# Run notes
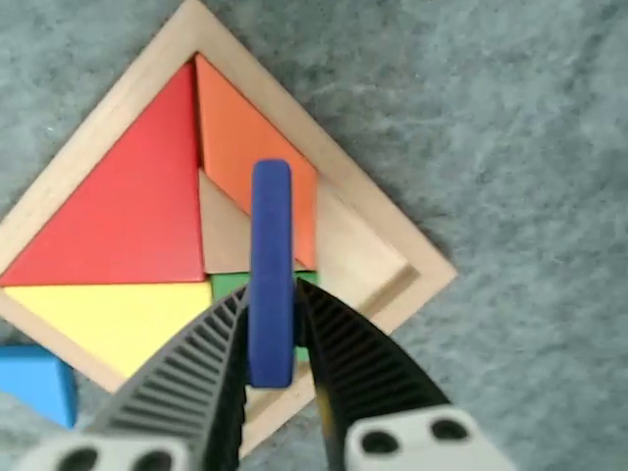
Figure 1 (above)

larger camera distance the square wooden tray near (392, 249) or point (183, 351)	The square wooden tray near (392, 249)
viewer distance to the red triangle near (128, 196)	13.7 cm
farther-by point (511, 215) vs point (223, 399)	6.7 cm
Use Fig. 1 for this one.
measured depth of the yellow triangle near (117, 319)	15.1 cm
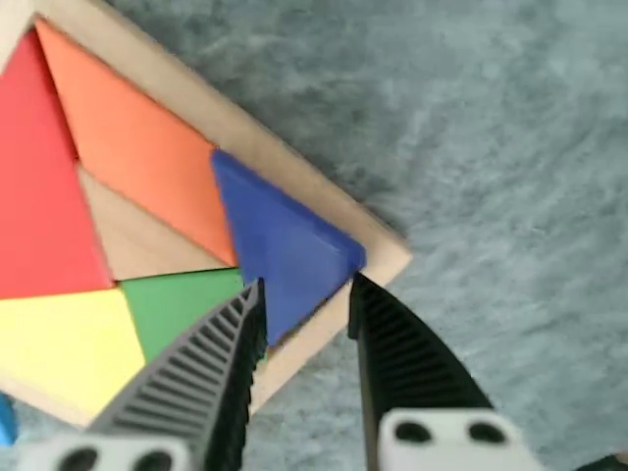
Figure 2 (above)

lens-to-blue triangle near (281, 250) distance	12.2 cm
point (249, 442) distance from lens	17.3 cm
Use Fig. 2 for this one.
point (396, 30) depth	10.7 cm
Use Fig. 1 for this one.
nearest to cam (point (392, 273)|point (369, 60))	Point (369, 60)
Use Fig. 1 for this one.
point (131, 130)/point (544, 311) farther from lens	Point (544, 311)
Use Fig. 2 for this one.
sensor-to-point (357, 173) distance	12.3 cm
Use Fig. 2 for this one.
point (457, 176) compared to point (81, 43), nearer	Point (81, 43)
